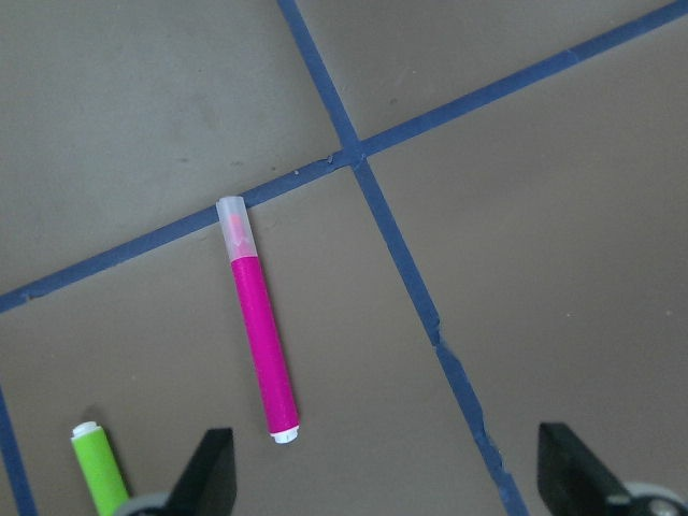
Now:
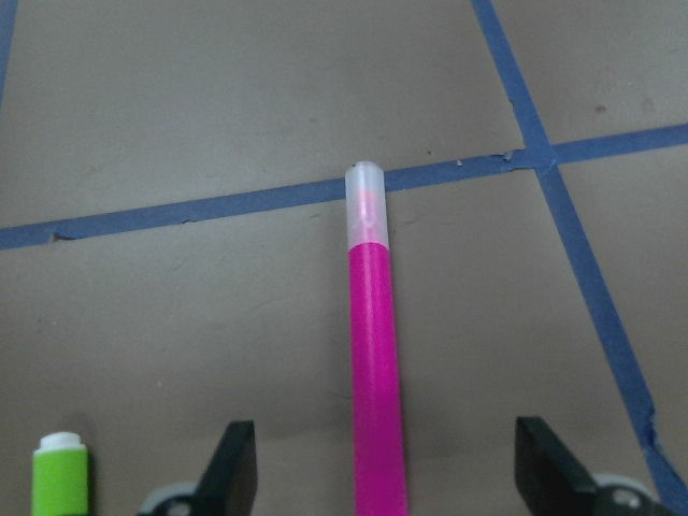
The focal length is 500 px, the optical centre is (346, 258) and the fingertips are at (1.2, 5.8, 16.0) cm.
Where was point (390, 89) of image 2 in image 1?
[234, 118]
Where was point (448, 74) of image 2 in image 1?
[276, 93]
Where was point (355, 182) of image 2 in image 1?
[223, 211]
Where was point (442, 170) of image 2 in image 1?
[285, 181]
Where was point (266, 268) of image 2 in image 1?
[180, 286]
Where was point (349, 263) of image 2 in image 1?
[234, 273]
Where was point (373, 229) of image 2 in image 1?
[243, 246]
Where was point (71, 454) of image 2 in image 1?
[94, 436]
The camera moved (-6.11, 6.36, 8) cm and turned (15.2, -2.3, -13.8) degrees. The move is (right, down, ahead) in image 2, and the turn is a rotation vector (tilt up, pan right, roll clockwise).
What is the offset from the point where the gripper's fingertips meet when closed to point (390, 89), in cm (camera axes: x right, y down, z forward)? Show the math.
Match in image 1: (234, 118)
Lens distortion: small
With the camera's turn undone = (234, 118) rotated by (-15.2, 2.3, 13.8) degrees = (278, 234)
Shift in y = 234 - 89 = 145 px
Pixels from centre = 234 - 258 = -24 px
Depth = (focal length * move down - pixels from centre * move ahead) / shift = (500 * 6.36 - (-24) * 8) / 145 = (3180 - (-192)) / 145 = 3372 / 145 = 23.3 cm
Right of the camera = (x - centre x) * depth / focal length = (390 - 346) * 23.3 / 500 = 2.1 cm
Down from the camera = (y - centre y) * depth / focal length = (89 - 258) * 23.3 / 500 = -7.9 cm
From the fingertips = (right, down, depth) - fingertips = (2.1, -7.9, 23.3) - (1.2, 5.8, 16.0) = (0.9, -13.7, 7.3) cm
Would closing now pinch that exact spot? no
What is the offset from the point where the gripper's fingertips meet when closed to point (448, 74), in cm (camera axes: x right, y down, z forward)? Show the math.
Match in image 1: (276, 93)
Lens distortion: small
With the camera's turn undone = (276, 93) rotated by (-15.2, 2.3, 13.8) degrees = (323, 222)
Shift in y = 222 - 74 = 148 px
Pixels from centre = 222 - 258 = -36 px
Depth = (focal length * move down - pixels from centre * move ahead) / shift = (500 * 6.36 - (-36) * 8) / 148 = (3180 - (-288)) / 148 = 3468 / 148 = 23.4 cm
Right of the camera = (x - centre x) * depth / focal length = (448 - 346) * 23.4 / 500 = 4.8 cm
Down from the camera = (y - centre y) * depth / focal length = (74 - 258) * 23.4 / 500 = -8.6 cm
From the fingertips = (right, down, depth) - fingertips = (4.8, -8.6, 23.4) - (1.2, 5.8, 16.0) = (3.6, -14.4, 7.4) cm
Would closing now pinch that exact spot? no
